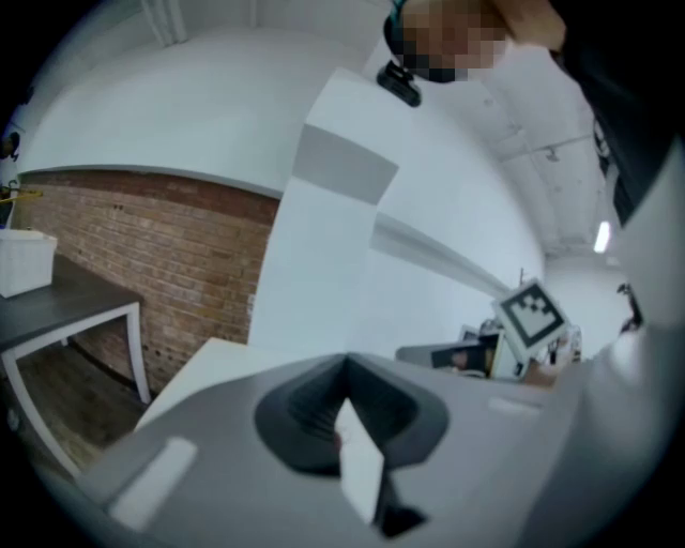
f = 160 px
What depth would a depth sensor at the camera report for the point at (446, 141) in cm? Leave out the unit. 95.7
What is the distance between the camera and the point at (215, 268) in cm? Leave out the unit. 65.1
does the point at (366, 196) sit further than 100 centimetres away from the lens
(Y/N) N
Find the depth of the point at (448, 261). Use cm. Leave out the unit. 113.5
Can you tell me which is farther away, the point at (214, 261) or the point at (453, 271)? point at (453, 271)
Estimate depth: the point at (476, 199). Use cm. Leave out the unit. 108.0
